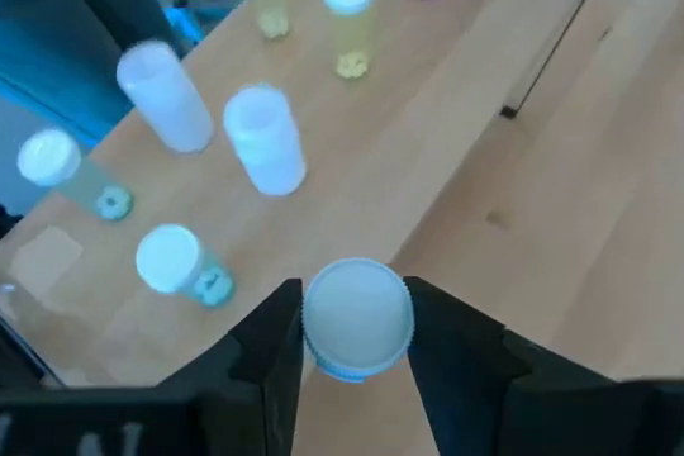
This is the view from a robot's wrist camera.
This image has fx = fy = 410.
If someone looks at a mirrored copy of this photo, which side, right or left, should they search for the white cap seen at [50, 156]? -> right
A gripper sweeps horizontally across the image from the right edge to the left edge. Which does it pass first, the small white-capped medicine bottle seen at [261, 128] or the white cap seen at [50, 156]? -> the small white-capped medicine bottle
